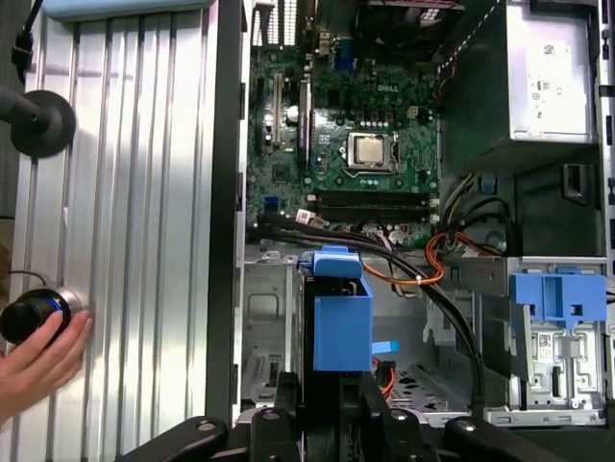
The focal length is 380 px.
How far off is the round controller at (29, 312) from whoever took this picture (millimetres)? Estimated at 402 millimetres.
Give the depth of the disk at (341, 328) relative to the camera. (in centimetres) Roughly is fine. It's 12 centimetres away.
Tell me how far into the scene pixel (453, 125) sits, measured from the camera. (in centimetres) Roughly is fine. Its depth is about 45 centimetres.
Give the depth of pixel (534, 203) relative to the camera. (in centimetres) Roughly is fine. It's 45 centimetres away.
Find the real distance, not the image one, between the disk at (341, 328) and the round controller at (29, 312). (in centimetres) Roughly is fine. ~42 centimetres
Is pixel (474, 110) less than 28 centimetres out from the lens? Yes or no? no
